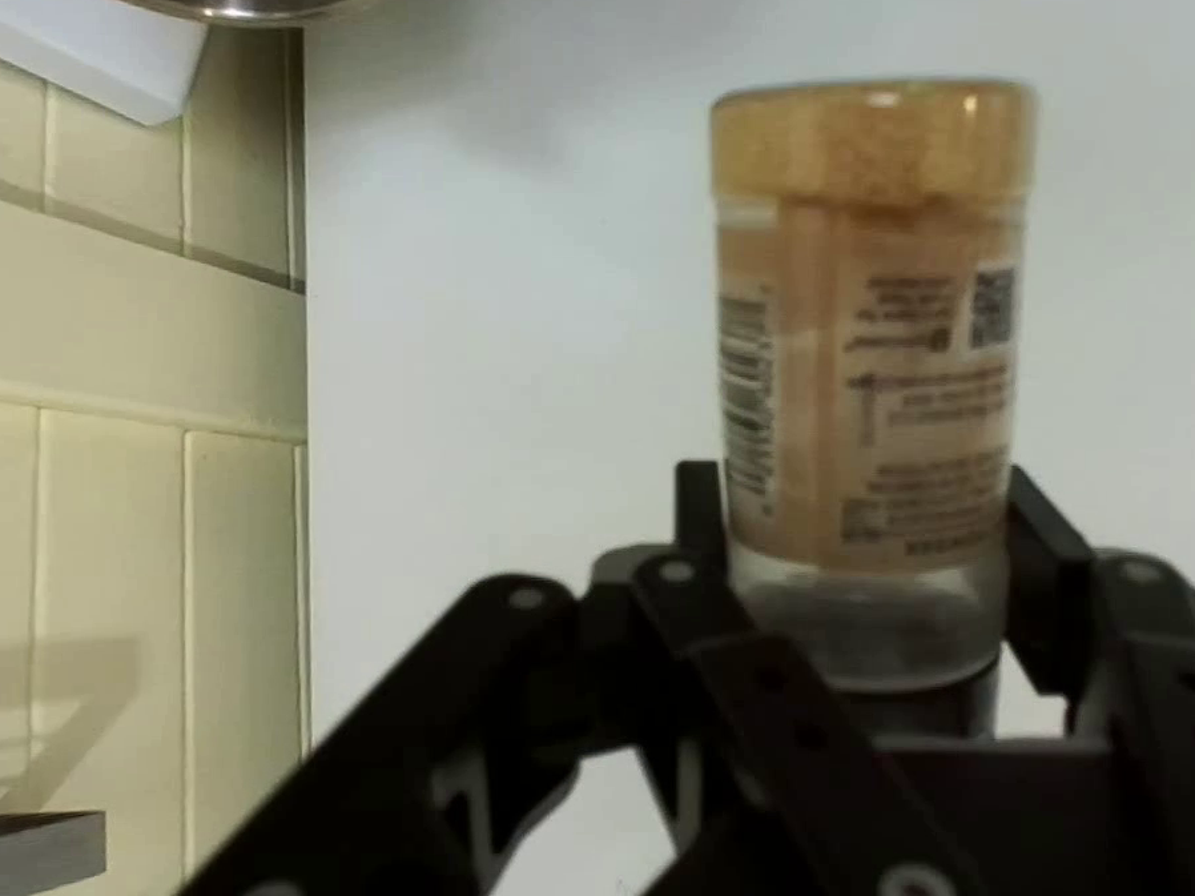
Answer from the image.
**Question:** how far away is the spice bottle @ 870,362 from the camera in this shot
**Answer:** 12.4 cm or so.

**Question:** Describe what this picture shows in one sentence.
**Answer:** A black robotic gripper holds an upside-down spice bottle with a printed label above a white surface, with cream-coloured panels on the left.

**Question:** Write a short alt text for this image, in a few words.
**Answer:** Gripper holding an upside-down spice bottle

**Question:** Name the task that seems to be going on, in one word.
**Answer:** Grasping

